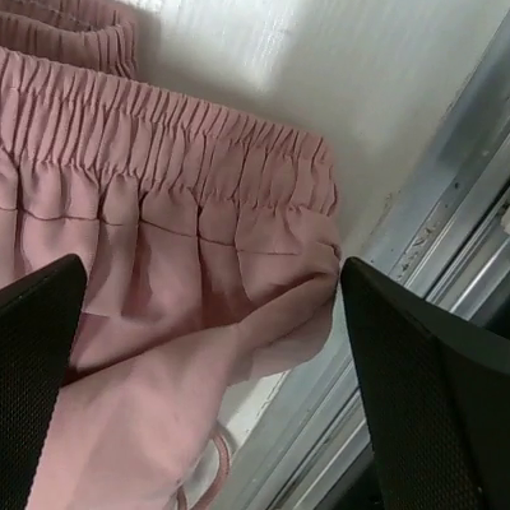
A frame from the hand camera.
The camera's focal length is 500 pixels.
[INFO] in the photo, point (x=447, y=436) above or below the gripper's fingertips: Below.
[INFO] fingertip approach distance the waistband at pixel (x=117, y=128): 31 mm.
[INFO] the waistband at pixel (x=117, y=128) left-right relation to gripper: Left.
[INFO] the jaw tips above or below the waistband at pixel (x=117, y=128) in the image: Below.
